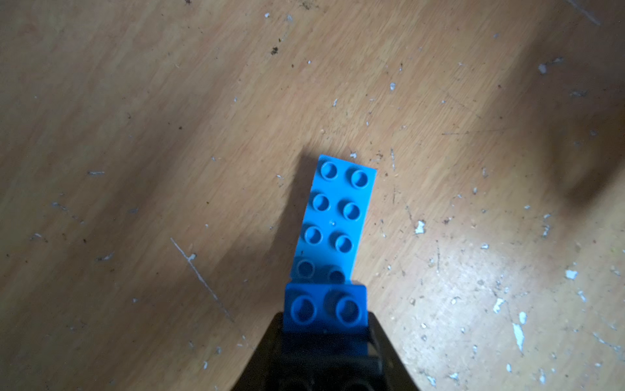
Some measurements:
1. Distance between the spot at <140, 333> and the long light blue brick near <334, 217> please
0.137 meters
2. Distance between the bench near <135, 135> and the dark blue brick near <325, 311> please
0.150 meters
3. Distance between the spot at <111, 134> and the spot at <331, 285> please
0.161 meters
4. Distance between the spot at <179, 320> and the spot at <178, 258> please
0.035 meters
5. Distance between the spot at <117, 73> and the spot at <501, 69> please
0.240 meters
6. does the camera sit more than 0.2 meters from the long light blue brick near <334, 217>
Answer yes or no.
no
